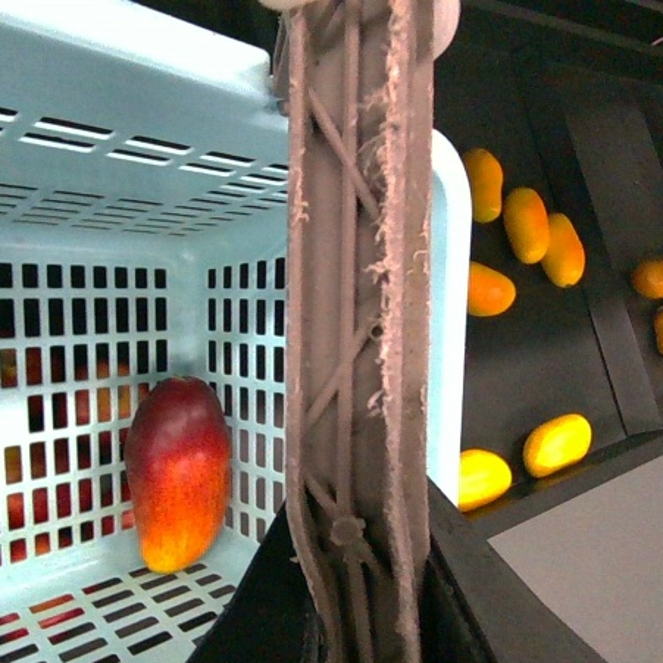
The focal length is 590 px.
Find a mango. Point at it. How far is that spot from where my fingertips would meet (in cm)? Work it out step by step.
Where the fingertips would meet: at (352, 467), depth ≈ 10.2 cm
Mango: at (178, 462), depth ≈ 32.2 cm
Ahead = object depth − fingertip depth = 32.2 − 10.2 = 22.0 cm
Right of the fingertips ≈ -7.3 cm
Down from the fingertips ≈ 3.7 cm
Distance = √(ahead² + right² + down²) = √(22.0² + (-7.3)² + 3.7²) = 23.5 cm
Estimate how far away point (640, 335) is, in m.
0.919
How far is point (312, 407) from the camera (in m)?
0.073
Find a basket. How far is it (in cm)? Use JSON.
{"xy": [56, 175], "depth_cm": 22.2}
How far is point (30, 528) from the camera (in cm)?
32.7
